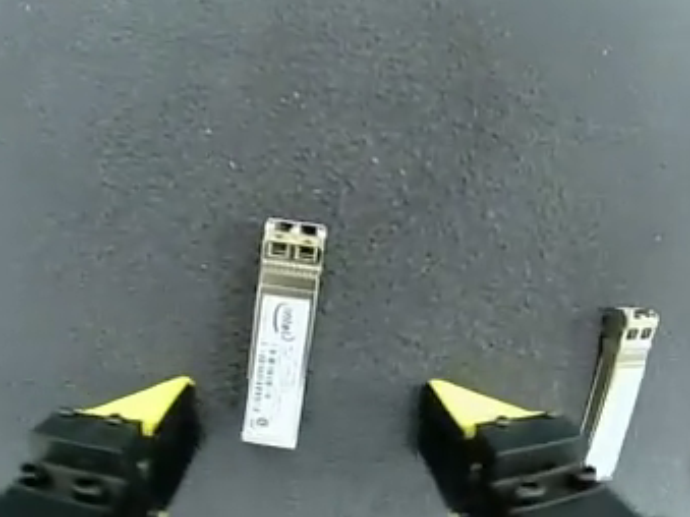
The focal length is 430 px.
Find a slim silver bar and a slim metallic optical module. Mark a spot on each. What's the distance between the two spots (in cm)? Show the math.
Slim silver bar: at (627, 332), depth ≈ 9.5 cm
Slim metallic optical module: at (294, 245), depth ≈ 10.0 cm
Offset in the image plane ≈ 9.8 cm
Depth offset = 10.0 - 9.5 = 0.5 cm
Total distance = √(offset in the image plane² + depth offset²) = √(9.8² + 0.5²) = 9.8 cm
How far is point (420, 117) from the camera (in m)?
0.106
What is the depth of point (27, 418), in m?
0.106
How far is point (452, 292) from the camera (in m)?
0.104
